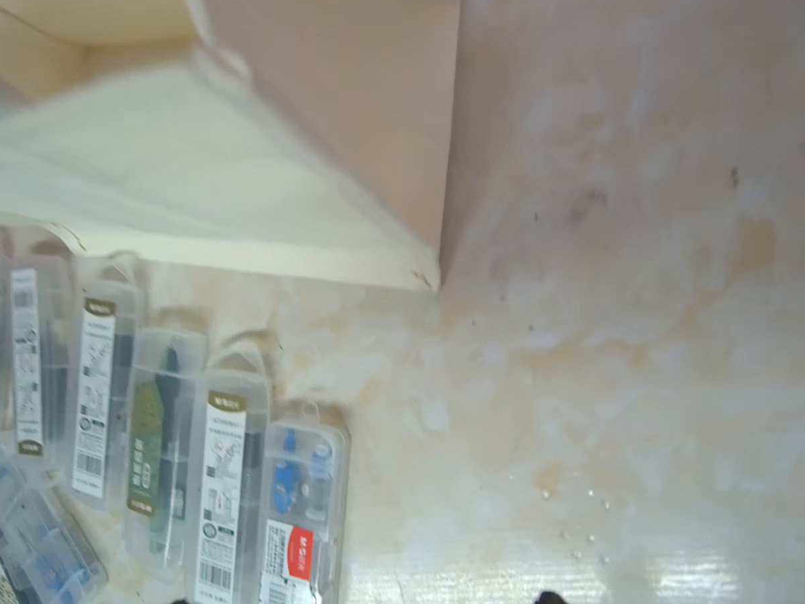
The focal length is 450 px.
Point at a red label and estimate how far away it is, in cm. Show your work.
Pixel: (302, 538)
Opposite edges: (298, 578), (301, 528)
Apparent size = √((301 - 298)² + (578 - 528)²) = 50 px
True size ≈ 2.4 cm
Depth = focal length · true size / apparent size = 450 · 2.4 / 50 = 21.6 cm
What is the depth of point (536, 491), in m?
0.20
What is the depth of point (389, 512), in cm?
22.6
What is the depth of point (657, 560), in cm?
18.4
